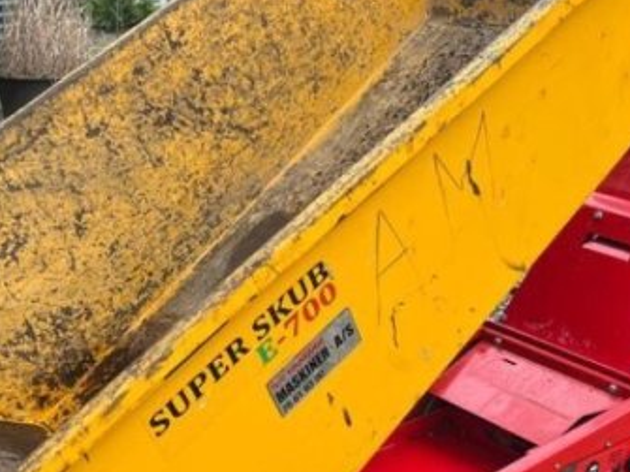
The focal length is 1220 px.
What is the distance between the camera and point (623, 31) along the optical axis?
254 cm

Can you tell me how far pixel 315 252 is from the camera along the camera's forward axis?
2116 millimetres

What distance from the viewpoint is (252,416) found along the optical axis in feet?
6.90

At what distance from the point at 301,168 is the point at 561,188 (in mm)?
1198

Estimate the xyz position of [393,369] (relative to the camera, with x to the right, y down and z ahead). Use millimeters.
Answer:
(151, 255, 2311)

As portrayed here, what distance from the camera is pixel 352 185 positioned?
2104 millimetres

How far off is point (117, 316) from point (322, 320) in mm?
1204

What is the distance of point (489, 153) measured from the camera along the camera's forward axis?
235 cm

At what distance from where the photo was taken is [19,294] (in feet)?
10.1

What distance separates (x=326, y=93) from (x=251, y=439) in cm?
176

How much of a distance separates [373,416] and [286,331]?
30 centimetres

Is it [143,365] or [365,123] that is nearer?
[143,365]

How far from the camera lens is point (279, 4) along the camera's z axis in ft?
11.5

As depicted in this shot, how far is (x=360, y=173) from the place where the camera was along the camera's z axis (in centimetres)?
212

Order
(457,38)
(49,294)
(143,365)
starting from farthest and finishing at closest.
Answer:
(457,38)
(49,294)
(143,365)

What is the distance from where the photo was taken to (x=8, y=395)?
3.05 m

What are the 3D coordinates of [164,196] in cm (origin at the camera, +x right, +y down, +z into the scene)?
(-41, -10, 332)

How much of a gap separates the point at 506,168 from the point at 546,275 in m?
0.93

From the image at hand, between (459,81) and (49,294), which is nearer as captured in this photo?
(459,81)

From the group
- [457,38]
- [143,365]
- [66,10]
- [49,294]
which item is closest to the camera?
[143,365]

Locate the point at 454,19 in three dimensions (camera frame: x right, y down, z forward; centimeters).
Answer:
(42, -65, 378)

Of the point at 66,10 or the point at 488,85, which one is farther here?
the point at 66,10

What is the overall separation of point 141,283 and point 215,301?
1.32m
